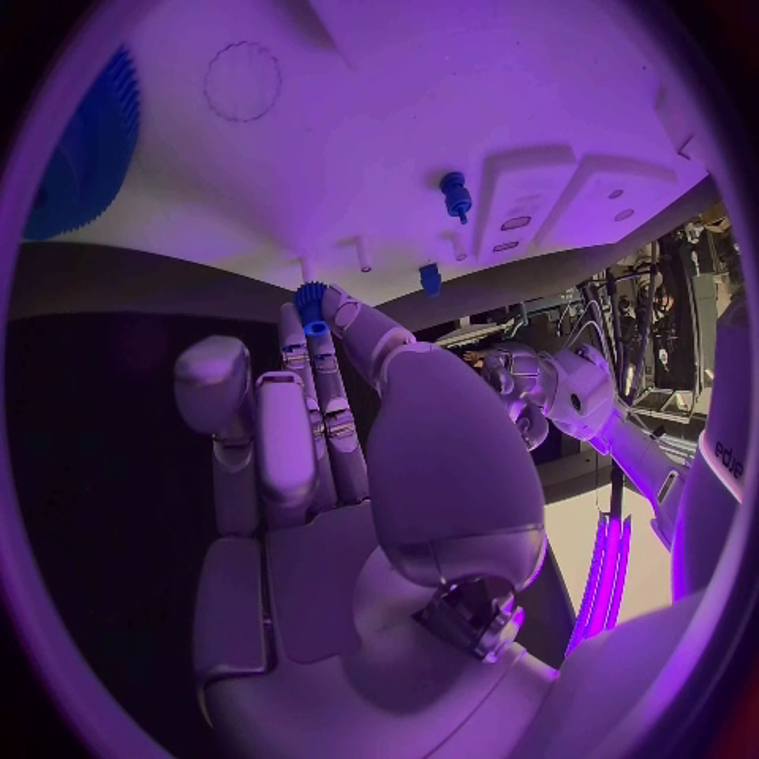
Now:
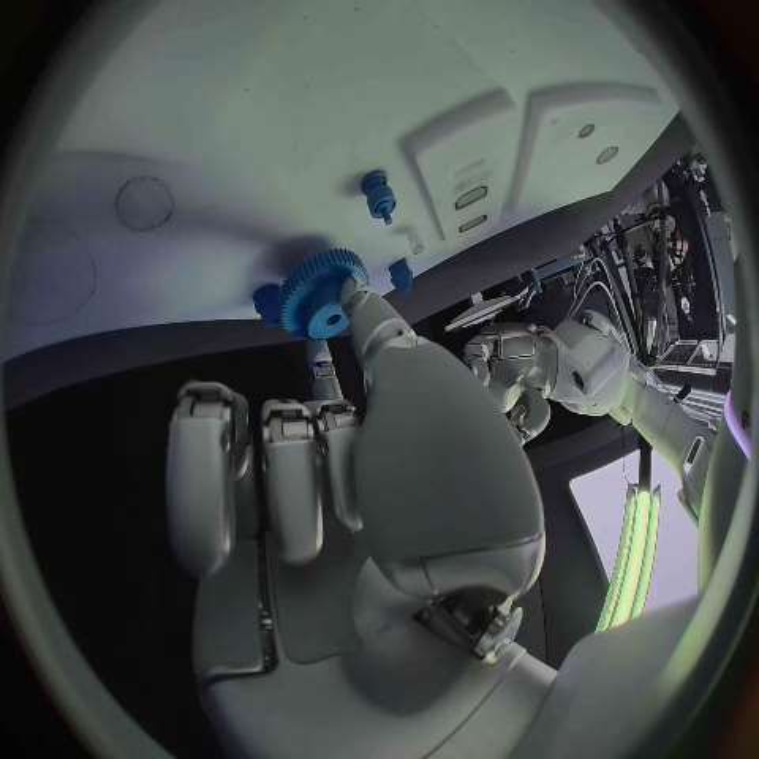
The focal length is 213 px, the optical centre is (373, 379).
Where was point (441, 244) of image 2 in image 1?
[473, 258]
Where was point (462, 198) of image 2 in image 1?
[510, 221]
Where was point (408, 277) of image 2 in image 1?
[438, 282]
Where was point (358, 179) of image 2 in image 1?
[440, 176]
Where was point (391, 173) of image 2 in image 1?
[467, 181]
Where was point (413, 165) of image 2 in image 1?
[487, 181]
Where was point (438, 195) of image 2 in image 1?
[495, 213]
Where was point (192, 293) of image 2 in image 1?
[235, 232]
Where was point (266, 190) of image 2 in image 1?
[369, 146]
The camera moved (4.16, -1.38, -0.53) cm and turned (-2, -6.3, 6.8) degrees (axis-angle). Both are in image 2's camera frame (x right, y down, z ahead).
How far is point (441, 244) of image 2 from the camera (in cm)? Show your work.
Same point in image 1: (473, 258)
Lens distortion: too large to triangulate
Depth ≈ 18.3 cm
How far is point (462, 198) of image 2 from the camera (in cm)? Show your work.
Same point in image 1: (510, 221)
Lens distortion: too large to triangulate
Depth ≈ 11.0 cm
